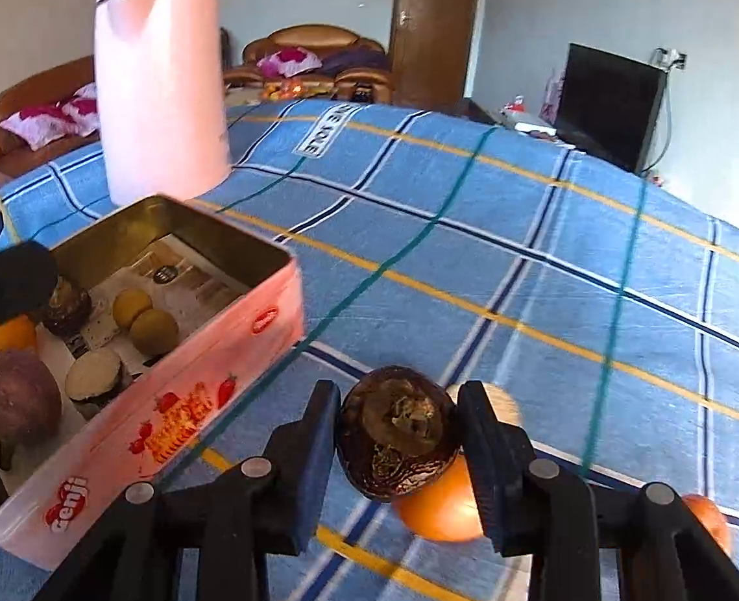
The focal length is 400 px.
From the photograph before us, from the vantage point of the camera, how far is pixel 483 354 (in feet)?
0.686

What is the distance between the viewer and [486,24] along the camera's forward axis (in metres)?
3.235

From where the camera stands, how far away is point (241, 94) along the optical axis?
2.477 meters

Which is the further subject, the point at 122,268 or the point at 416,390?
the point at 122,268

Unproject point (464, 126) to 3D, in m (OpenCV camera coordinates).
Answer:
(0.089, -0.166, 0.348)

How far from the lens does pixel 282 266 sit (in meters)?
0.203

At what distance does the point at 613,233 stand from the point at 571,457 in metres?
0.197

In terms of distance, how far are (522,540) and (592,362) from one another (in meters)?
0.175

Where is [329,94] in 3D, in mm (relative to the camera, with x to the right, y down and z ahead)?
(-310, -1486, 2609)

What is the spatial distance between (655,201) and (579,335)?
167 millimetres

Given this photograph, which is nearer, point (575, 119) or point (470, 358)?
point (470, 358)

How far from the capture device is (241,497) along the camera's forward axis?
0.221ft

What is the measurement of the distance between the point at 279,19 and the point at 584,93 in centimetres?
319.5

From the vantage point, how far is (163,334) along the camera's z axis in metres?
0.187

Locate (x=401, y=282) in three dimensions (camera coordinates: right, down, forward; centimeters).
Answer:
(2.1, -1.2, 25.3)

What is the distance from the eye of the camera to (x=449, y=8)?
3.264 meters

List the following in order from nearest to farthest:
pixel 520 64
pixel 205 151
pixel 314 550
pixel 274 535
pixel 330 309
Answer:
pixel 274 535 → pixel 314 550 → pixel 330 309 → pixel 205 151 → pixel 520 64

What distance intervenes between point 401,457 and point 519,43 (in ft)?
11.213

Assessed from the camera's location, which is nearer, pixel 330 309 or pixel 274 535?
pixel 274 535

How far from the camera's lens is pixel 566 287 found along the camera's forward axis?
0.840 feet

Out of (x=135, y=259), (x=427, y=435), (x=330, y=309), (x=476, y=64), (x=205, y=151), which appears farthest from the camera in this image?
(x=476, y=64)

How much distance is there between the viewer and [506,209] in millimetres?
302

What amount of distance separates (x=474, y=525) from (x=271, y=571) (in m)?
0.076
